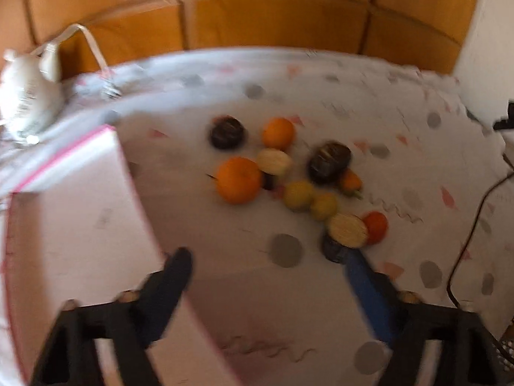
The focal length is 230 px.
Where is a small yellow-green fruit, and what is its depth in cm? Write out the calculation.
Pixel: (299, 196)
Edges: (292, 210), (303, 179)
Size in the image = √((303 - 292)² + (210 - 179)²) = 33 px
True size ≈ 3.0 cm
Depth = focal length · true size / size in the image = 230 · 3.0 / 33 = 20.9 cm
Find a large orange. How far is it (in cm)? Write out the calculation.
Pixel: (238, 180)
Edges: (236, 156), (240, 204)
Size in the image = √((240 - 236)² + (204 - 156)²) = 48 px
True size ≈ 4.1 cm
Depth = focal length · true size / size in the image = 230 · 4.1 / 48 = 19.6 cm
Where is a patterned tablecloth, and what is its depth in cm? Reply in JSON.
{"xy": [345, 106], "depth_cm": 33.5}
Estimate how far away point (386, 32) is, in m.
0.393
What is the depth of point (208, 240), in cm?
18.1
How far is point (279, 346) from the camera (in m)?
0.132
